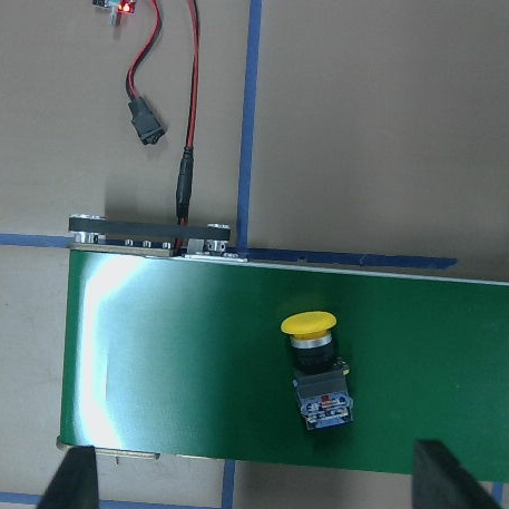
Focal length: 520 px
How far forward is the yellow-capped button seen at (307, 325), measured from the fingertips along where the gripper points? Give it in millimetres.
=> 206mm.
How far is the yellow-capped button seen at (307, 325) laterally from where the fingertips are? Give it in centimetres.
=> Right: 5.5cm.
